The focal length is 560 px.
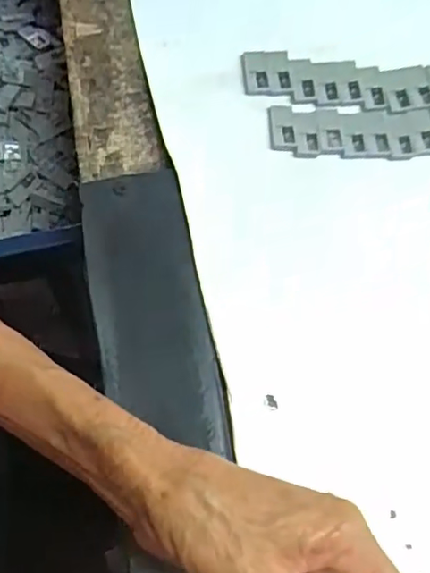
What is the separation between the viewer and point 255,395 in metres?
0.29

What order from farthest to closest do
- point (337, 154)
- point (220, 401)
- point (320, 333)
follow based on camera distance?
point (337, 154) → point (320, 333) → point (220, 401)

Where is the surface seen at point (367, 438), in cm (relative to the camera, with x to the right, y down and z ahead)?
(7.9, 8.1, 29.7)

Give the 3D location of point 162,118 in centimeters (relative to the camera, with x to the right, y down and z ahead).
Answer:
(-3.3, -9.4, 35.1)

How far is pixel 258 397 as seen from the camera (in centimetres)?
28.8

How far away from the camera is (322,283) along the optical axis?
0.33 metres

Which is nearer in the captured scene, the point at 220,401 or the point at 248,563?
the point at 248,563

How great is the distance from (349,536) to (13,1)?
54.7 centimetres

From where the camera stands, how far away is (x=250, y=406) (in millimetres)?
283

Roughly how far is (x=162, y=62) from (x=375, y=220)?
0.16 m

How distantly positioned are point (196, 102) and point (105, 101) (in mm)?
53

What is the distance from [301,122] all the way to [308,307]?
0.11 meters

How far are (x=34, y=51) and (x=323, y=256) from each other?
0.34 metres

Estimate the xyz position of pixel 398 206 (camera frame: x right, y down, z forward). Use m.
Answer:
(0.101, -0.041, 0.347)

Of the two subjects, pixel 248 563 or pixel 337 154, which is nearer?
pixel 248 563

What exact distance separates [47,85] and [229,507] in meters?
0.43

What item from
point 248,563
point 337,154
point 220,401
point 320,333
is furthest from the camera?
point 337,154

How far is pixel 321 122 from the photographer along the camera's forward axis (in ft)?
1.17

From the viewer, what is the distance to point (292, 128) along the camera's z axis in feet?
1.16

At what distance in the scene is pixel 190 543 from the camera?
0.584 ft

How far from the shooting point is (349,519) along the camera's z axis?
0.651 feet

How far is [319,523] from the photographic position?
7.53 inches
